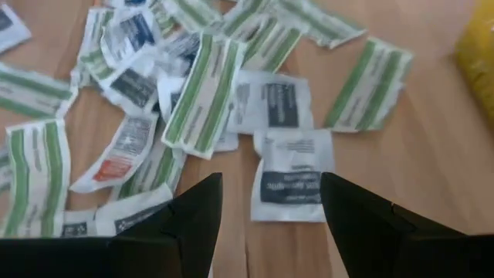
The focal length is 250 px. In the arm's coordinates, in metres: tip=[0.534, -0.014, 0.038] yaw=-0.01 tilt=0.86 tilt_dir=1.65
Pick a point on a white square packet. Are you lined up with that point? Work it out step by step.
White square packet: at (292, 183)
Where the gripper would land, going straight down: (276, 200)
Error right in the image ~ 0.010 m
Error up in the image ~ 0.010 m
Image right, in the arm's axes = (cos(yaw), sin(yaw)) = (cos(-0.01), sin(-0.01)) = (1.000, -0.010)
Image up, in the arm's axes = (-sin(yaw), cos(yaw)) = (0.010, 1.000)
Move = error right * image right + error up * image up = 0.010 * (1.000, -0.010) + 0.010 * (0.010, 1.000) = (0.010, 0.010) m
Target = tip + move = (0.534, -0.014) + (0.010, 0.010) = (0.544, -0.004) m
Length of the move = sqrt(0.010**2 + 0.010**2) = 0.014 m
Lined up (within 0.02 m)? 0.014 < 0.02, so yes
